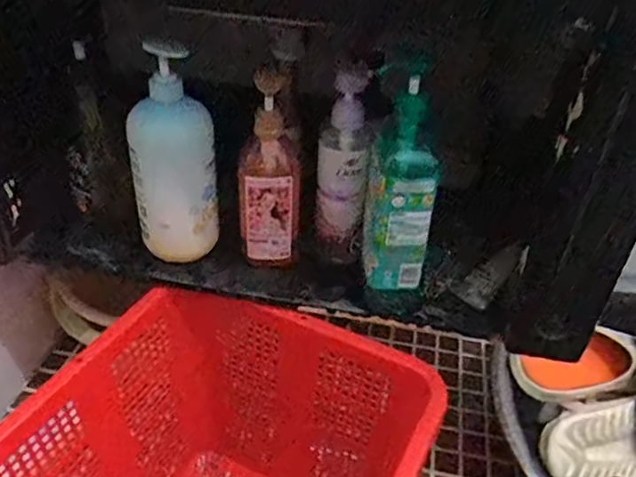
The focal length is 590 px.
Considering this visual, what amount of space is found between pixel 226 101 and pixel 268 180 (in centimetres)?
9.5

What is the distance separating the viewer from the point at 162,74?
24.30 inches

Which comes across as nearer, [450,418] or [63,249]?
[63,249]

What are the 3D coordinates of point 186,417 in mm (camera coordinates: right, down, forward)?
(-197, 269, 883)

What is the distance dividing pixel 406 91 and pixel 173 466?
0.636 meters

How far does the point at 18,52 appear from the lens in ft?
2.157

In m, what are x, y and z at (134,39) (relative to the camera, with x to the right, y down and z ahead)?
(-0.201, -0.219, 0.647)

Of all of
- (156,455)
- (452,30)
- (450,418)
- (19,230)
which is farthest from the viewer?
(450,418)

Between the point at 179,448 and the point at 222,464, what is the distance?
0.071 m

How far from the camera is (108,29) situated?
25.55 inches

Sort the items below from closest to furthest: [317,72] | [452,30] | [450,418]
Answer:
1. [452,30]
2. [317,72]
3. [450,418]

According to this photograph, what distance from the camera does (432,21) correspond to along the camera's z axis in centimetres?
47.3

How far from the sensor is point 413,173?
57.9 cm

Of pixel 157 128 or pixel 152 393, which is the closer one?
pixel 157 128

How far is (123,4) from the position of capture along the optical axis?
631 millimetres

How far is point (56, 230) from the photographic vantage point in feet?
2.400

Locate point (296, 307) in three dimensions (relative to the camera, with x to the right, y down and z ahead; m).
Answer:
(-0.025, 0.081, 0.695)

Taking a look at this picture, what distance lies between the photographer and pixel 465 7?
16.32 inches

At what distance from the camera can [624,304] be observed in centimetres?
111.2

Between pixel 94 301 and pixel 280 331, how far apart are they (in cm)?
36.2

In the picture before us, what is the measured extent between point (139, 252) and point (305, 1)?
0.368m

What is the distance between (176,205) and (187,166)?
4.7cm
